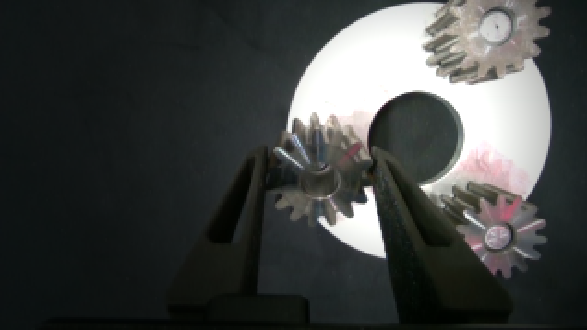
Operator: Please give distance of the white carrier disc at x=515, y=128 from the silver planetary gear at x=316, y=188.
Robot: Roughly 11.9 centimetres.
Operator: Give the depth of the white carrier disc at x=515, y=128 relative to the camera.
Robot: Its depth is about 15.7 centimetres.
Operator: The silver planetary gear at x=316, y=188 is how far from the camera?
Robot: Its depth is about 11.6 centimetres.
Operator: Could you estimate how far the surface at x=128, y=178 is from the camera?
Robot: 17.9 centimetres from the camera.
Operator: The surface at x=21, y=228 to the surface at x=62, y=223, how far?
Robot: It comes to 2.9 centimetres.
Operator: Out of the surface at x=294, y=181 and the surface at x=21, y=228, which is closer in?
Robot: The surface at x=294, y=181, I think.
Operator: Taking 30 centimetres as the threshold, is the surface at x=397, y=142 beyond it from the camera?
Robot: No.
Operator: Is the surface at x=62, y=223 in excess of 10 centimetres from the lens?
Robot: Yes.
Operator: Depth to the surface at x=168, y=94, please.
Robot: I'd say 16.9 centimetres.
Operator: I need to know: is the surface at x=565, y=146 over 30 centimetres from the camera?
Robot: No.
